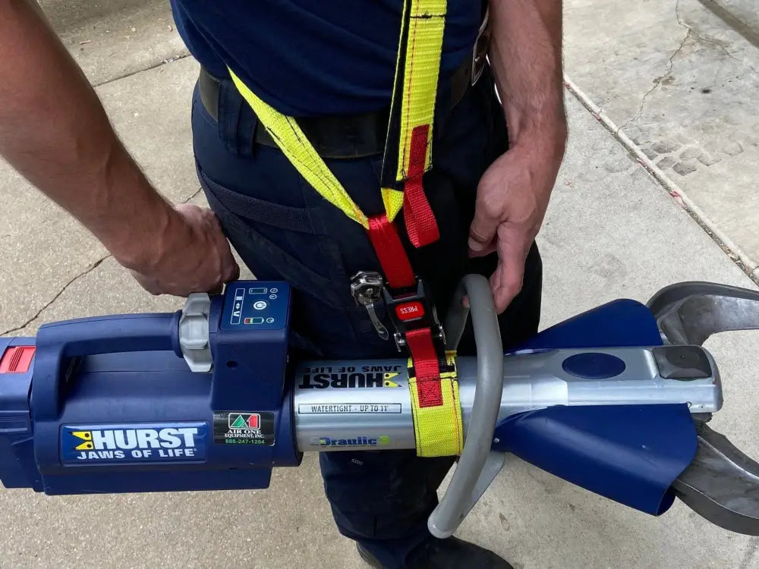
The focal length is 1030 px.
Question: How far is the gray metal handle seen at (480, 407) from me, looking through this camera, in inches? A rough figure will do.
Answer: 38 inches

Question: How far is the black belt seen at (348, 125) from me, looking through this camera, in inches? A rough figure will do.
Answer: 40 inches

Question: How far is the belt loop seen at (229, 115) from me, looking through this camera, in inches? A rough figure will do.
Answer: 41 inches

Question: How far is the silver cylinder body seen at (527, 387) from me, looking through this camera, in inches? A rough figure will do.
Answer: 41 inches

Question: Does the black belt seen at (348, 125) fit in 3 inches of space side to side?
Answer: Yes

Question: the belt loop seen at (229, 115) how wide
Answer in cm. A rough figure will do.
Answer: 2 centimetres

